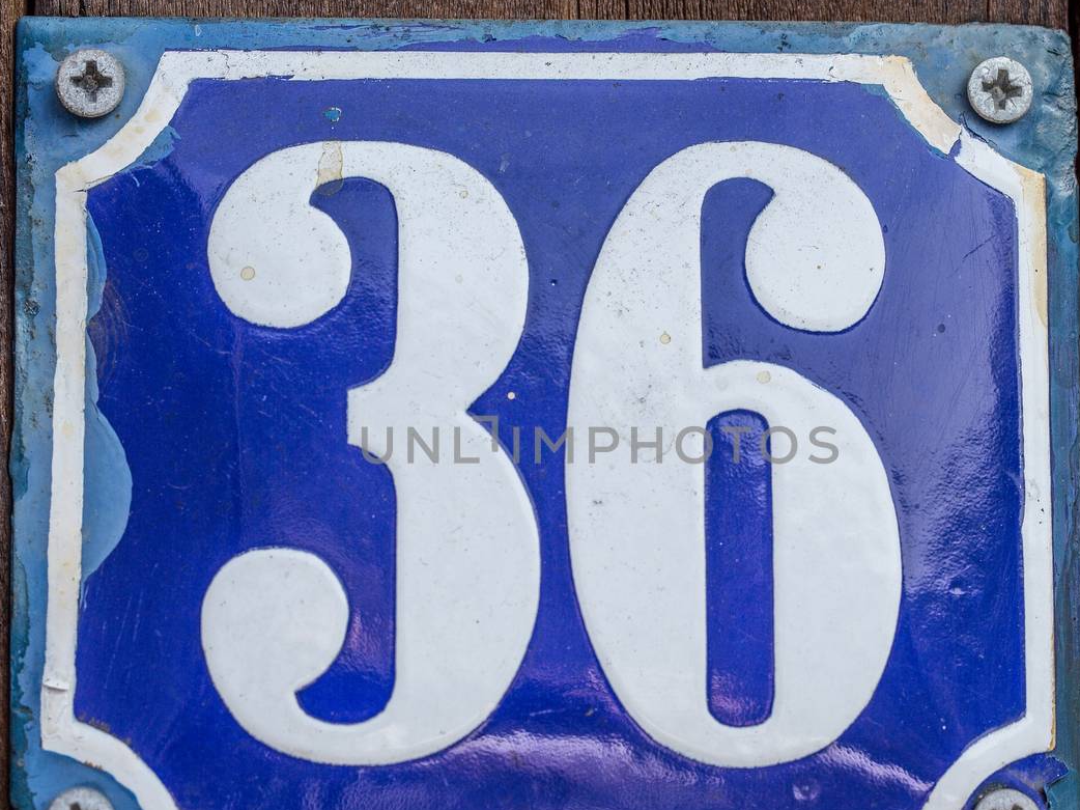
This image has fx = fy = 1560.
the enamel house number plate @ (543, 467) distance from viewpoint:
17.8 centimeters
